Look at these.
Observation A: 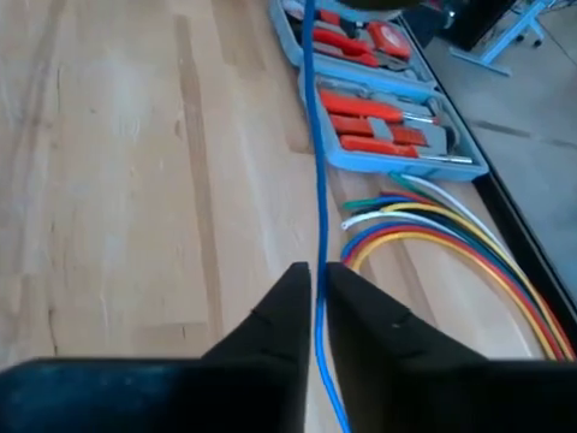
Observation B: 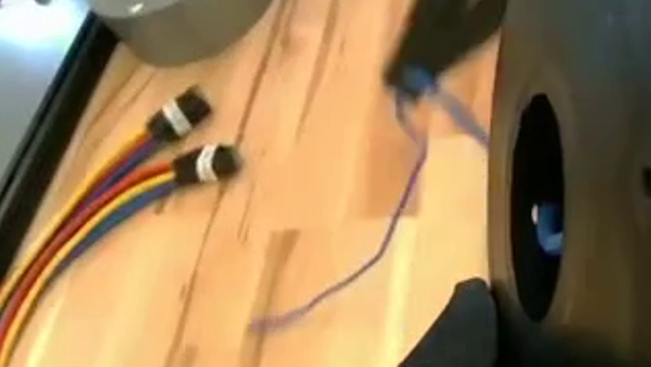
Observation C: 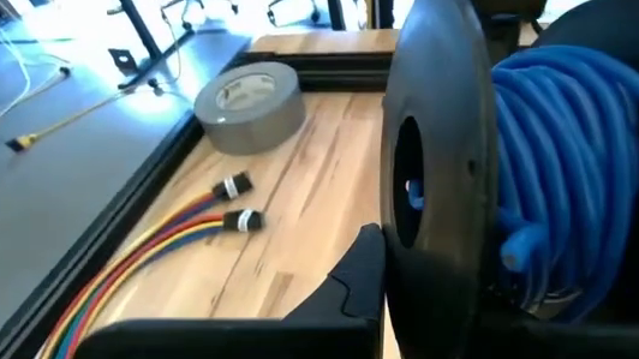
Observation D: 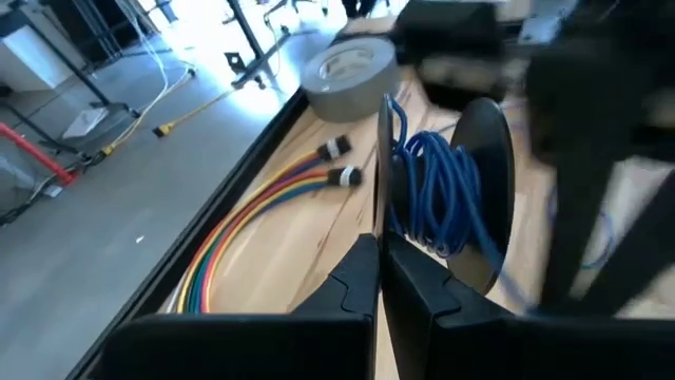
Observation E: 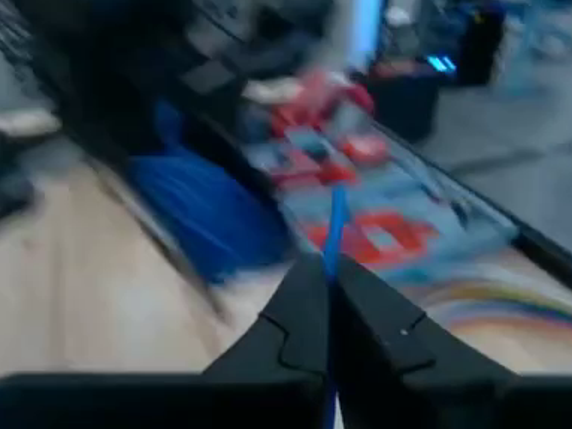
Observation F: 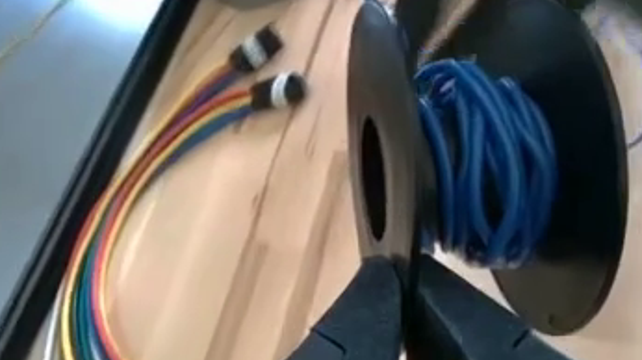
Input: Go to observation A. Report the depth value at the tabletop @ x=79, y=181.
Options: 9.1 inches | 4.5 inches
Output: 9.1 inches
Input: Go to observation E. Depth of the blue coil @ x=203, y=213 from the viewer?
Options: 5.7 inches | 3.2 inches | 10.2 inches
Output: 5.7 inches
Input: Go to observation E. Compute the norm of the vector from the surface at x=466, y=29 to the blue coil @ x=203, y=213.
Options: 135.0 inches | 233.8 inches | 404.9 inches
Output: 135.0 inches
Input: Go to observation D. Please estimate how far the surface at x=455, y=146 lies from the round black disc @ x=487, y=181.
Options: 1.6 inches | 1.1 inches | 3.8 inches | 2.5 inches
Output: 1.1 inches
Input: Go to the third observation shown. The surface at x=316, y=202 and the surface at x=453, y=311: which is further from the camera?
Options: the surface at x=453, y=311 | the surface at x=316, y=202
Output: the surface at x=316, y=202
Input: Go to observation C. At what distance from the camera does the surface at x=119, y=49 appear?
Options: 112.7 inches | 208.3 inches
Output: 112.7 inches
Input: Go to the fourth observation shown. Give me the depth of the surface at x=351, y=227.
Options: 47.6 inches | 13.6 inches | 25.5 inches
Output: 13.6 inches
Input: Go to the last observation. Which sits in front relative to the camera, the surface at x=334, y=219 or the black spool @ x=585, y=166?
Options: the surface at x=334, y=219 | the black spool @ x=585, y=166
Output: the black spool @ x=585, y=166
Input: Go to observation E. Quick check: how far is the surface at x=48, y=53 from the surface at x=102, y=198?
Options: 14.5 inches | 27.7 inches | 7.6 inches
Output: 14.5 inches
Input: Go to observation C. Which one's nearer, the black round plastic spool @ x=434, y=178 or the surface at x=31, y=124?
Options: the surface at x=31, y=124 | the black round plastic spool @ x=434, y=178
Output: the black round plastic spool @ x=434, y=178
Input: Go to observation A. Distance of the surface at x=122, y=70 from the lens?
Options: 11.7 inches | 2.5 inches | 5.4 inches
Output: 11.7 inches
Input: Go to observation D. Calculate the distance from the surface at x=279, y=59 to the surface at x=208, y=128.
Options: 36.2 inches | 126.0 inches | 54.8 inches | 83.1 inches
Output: 36.2 inches
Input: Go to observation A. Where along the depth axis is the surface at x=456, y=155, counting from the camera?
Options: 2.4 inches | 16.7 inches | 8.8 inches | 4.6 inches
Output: 16.7 inches
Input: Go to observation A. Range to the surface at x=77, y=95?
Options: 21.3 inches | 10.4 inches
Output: 10.4 inches
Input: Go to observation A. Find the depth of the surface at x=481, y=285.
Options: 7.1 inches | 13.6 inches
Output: 13.6 inches
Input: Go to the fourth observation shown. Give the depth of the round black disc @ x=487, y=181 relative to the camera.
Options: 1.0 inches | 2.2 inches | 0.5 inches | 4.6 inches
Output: 4.6 inches
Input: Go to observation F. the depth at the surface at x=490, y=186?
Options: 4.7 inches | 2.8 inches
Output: 4.7 inches
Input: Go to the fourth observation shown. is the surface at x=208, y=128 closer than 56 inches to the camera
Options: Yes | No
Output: No
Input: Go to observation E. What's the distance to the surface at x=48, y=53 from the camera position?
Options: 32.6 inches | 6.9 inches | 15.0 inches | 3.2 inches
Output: 6.9 inches
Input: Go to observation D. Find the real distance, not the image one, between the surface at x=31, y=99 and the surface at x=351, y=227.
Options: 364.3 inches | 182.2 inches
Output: 182.2 inches
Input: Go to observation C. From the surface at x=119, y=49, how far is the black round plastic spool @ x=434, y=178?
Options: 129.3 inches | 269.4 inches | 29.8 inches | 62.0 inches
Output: 129.3 inches
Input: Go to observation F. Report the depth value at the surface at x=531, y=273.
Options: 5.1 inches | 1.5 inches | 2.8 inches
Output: 5.1 inches
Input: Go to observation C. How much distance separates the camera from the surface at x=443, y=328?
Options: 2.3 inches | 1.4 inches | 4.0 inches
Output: 2.3 inches
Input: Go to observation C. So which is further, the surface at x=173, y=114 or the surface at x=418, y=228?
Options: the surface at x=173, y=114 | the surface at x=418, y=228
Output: the surface at x=173, y=114
